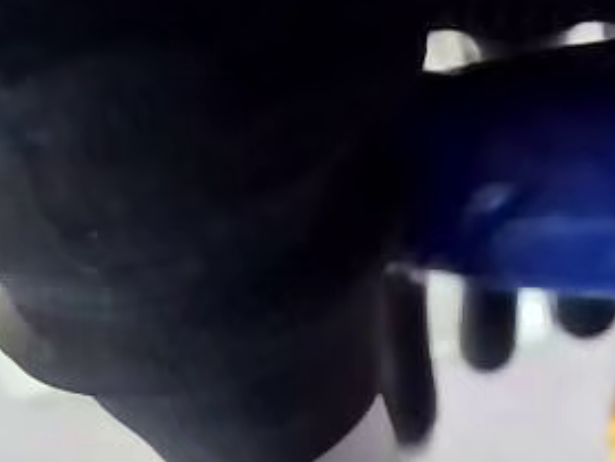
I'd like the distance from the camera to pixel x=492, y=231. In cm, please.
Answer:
8.3
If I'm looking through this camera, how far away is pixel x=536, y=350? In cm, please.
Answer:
44.0
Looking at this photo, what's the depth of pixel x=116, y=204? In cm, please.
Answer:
6.6
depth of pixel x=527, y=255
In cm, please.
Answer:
8.2
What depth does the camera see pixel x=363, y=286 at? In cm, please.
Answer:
8.1
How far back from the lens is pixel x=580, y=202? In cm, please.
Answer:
7.8
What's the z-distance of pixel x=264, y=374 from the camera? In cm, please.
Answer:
8.2
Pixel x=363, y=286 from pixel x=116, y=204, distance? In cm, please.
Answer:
3.0
